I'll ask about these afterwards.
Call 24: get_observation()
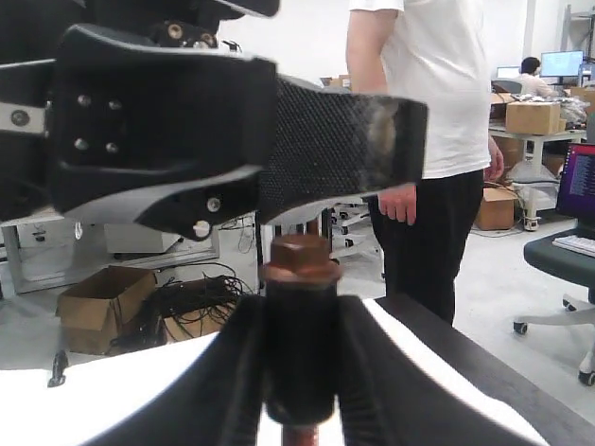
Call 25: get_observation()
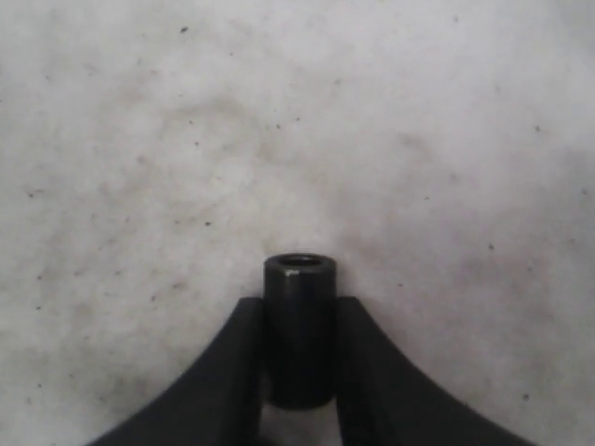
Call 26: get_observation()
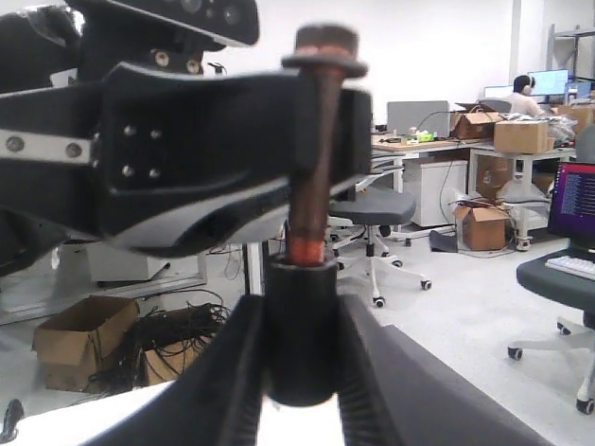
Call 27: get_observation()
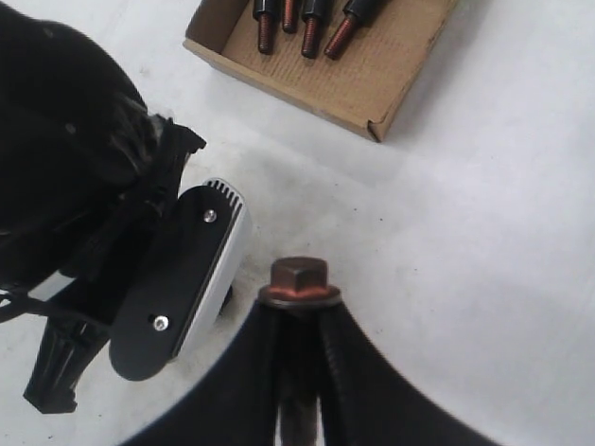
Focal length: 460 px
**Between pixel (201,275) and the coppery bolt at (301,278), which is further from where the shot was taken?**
My answer is pixel (201,275).

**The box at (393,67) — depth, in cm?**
Approximately 31.2 cm.

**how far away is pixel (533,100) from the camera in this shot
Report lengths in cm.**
I'd say 28.3 cm.

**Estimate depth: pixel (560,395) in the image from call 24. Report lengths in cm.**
It's 159.7 cm away.

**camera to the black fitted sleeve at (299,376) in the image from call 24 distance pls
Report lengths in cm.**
Approximately 10.6 cm.

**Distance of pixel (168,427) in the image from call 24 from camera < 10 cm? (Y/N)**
Y.

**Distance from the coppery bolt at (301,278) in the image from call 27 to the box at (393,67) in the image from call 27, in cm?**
24.7 cm

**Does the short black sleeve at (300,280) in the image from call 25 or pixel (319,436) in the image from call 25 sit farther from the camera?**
My answer is pixel (319,436) in the image from call 25.

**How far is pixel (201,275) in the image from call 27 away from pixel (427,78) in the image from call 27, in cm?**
Somewhere around 21.2 cm.

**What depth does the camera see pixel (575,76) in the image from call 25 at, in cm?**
Pixel (575,76) in the image from call 25 sits about 11.2 cm away.

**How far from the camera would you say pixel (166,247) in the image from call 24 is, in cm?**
Somewhere near 296.0 cm.

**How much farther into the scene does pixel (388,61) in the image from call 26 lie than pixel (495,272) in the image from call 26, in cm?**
It's 161.2 cm deeper.

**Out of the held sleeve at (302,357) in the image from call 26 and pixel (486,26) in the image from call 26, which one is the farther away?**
Pixel (486,26) in the image from call 26 is further away.

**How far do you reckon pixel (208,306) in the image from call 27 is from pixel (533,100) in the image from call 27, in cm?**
Estimated: 23.3 cm.

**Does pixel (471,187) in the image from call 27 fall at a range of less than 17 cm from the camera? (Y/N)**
N.

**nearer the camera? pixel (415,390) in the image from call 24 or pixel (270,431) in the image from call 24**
It's pixel (415,390) in the image from call 24.

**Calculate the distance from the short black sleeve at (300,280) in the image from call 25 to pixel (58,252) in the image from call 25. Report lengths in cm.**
That's roughly 6.6 cm.

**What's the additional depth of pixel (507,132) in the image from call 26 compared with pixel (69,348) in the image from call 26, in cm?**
Looks like 111.5 cm.

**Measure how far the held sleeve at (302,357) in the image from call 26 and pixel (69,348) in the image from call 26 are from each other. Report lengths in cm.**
About 198.1 cm, straight-line.

